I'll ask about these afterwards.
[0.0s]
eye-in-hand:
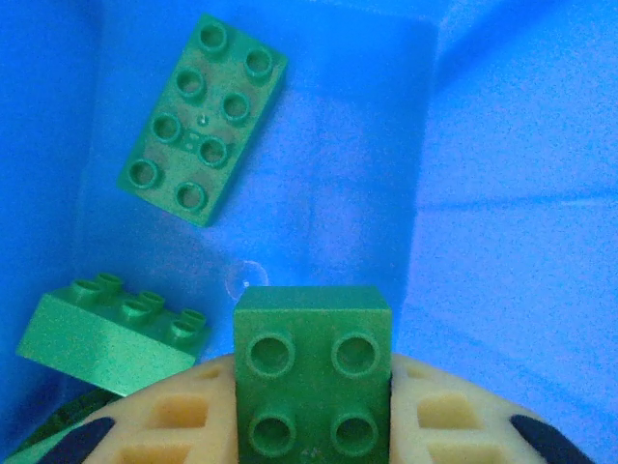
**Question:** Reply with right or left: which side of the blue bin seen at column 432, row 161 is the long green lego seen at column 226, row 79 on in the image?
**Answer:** left

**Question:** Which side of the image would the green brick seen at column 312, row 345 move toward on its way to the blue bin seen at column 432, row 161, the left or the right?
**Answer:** right

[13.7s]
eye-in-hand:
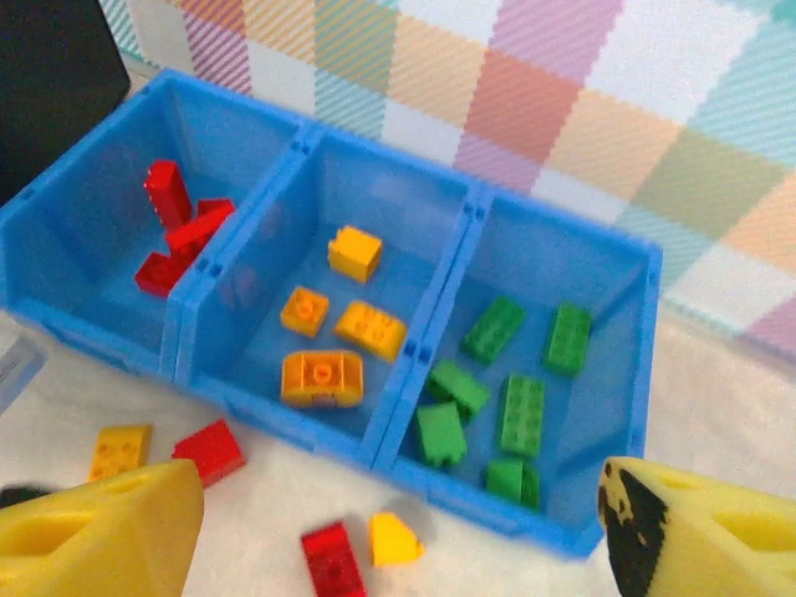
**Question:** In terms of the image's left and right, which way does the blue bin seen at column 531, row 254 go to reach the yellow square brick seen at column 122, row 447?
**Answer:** left

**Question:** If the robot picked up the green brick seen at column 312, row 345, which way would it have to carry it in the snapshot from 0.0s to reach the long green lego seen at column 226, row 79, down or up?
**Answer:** up

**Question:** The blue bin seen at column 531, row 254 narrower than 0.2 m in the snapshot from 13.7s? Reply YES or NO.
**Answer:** YES

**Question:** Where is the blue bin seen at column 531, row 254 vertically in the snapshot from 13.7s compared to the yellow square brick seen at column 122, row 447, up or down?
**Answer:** up

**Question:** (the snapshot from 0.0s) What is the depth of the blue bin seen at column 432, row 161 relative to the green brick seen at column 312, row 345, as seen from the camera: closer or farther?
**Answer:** farther

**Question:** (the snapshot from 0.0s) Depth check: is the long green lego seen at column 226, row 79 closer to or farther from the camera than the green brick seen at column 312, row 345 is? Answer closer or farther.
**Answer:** farther

